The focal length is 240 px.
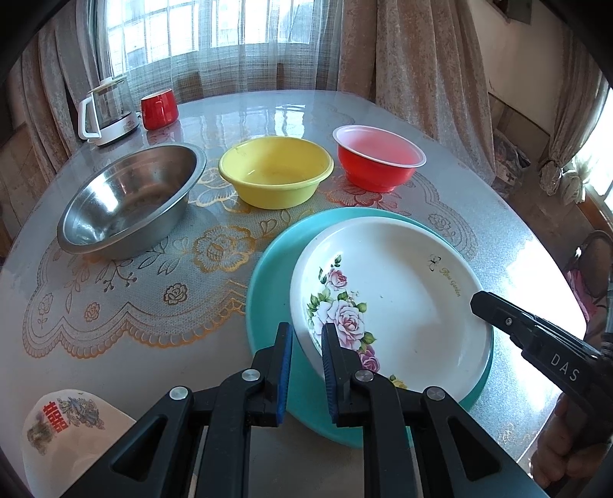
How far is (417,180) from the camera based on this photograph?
0.300 m

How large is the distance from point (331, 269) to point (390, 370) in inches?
3.31

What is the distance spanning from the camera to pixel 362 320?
15.5 cm

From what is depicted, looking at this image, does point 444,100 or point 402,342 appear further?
point 444,100

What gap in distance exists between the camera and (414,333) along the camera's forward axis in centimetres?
15.2

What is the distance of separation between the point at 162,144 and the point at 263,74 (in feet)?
2.763

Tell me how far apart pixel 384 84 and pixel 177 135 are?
0.806 meters

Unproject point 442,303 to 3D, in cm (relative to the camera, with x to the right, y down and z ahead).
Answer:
(11.0, 2.9, 16.4)

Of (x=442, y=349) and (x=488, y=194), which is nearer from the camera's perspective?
(x=442, y=349)

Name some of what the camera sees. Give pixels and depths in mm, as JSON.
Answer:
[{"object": "steel bowl", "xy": [130, 199], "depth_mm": 220}, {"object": "teal plate", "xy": [267, 268], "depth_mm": 171}]

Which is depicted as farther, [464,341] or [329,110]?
[329,110]

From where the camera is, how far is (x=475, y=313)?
0.140 metres

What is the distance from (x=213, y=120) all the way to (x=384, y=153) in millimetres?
370

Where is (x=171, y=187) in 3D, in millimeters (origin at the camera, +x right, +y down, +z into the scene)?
(-155, -93, 231)

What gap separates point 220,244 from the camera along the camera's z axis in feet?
0.653

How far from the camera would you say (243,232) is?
209mm

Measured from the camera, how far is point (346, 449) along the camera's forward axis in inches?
4.32

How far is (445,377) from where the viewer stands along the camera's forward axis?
0.419 feet
